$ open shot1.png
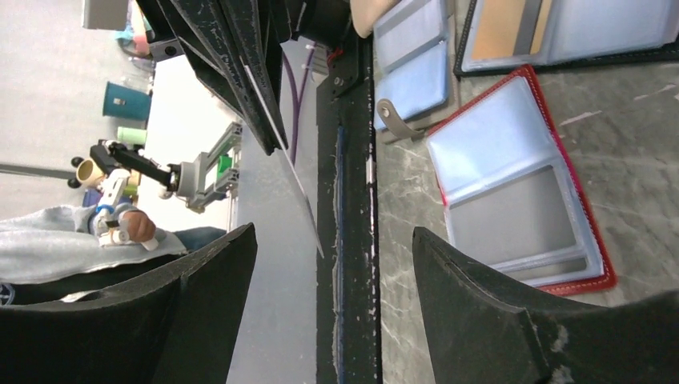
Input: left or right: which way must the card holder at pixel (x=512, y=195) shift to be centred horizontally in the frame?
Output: left
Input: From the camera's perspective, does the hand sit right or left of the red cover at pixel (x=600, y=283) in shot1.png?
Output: left
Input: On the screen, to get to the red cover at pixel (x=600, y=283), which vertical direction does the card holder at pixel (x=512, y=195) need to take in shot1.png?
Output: down
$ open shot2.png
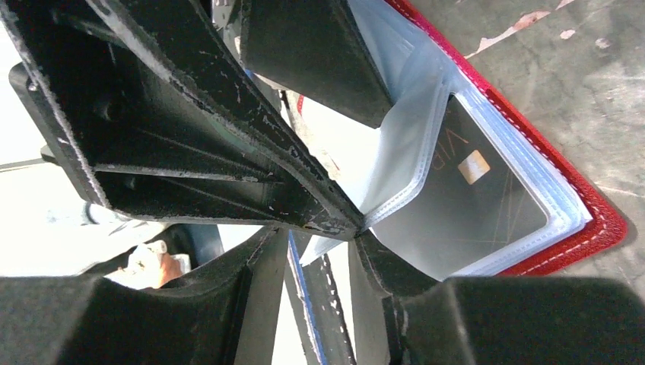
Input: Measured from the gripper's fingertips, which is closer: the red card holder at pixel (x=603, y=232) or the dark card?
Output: dark card
